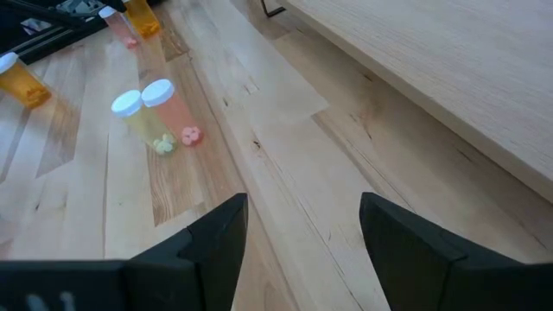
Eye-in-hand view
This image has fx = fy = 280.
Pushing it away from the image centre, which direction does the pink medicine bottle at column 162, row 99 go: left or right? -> left
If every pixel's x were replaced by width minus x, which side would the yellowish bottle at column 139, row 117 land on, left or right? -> right
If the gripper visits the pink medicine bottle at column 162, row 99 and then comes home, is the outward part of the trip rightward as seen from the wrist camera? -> no
